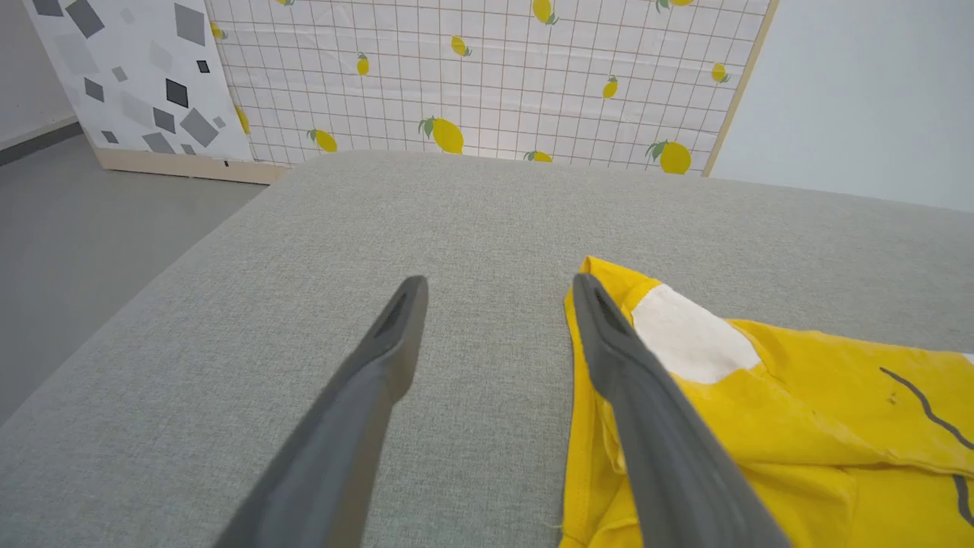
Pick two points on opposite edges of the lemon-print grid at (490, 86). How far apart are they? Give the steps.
Physical size: about 124.2 cm
Endpoints: (230, 86), (736, 86)
Size in the image = 736 - 230 = 506 px
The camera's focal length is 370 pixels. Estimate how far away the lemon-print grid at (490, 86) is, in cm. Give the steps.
Depth = focal length * physical size / size in the image = 370 * 124.2 / 506 = 90.8 cm
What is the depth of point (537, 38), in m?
0.814
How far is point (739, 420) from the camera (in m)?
0.175
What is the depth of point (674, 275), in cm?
28.3
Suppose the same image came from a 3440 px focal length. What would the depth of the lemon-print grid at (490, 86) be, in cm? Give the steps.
Depth = focal length * physical size / size in the image = 3440 * 124.2 / 506 = 844.4 cm
